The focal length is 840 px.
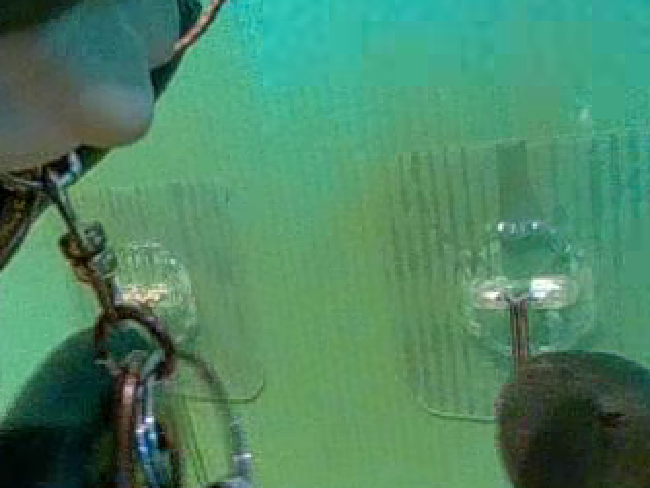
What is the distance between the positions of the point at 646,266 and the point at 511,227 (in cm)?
2.4

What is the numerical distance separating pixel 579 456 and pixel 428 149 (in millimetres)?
82

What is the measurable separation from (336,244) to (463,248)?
2.7 centimetres

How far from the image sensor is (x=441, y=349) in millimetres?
168

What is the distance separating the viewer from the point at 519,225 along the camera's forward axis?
0.153 m

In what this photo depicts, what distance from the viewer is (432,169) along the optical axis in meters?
0.157

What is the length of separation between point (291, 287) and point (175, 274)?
3.1 centimetres

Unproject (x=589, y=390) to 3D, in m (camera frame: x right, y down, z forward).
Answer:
(0.026, 0.015, 0.084)

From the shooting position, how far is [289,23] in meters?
0.161

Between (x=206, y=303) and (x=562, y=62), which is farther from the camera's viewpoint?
(x=206, y=303)

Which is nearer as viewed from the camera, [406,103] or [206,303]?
[406,103]

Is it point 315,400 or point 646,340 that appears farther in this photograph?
point 315,400

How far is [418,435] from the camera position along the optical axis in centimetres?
17.6

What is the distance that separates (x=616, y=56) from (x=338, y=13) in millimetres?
49

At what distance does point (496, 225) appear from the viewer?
155 mm

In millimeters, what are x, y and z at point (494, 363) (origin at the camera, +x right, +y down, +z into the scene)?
(33, 23, 164)

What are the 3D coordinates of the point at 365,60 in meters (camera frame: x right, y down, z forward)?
(0.007, -0.033, 0.156)

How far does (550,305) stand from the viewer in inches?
6.10

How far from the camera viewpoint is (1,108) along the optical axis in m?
0.074

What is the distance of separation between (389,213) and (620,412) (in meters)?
0.089

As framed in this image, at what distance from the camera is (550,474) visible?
0.092 meters
